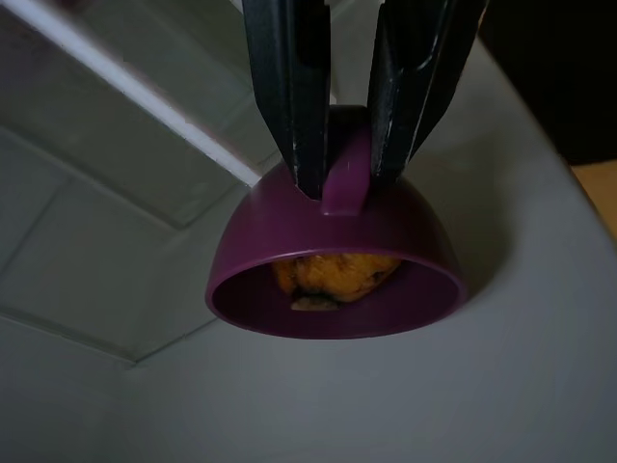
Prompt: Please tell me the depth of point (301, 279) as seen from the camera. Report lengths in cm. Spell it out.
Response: fifteen centimetres

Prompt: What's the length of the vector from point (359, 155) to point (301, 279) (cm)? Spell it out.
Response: eight centimetres

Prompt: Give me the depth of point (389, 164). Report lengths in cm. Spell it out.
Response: eight centimetres

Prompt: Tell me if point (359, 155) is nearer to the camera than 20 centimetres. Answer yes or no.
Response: yes

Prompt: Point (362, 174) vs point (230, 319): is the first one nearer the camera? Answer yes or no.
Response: yes

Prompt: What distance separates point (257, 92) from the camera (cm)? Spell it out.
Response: seven centimetres

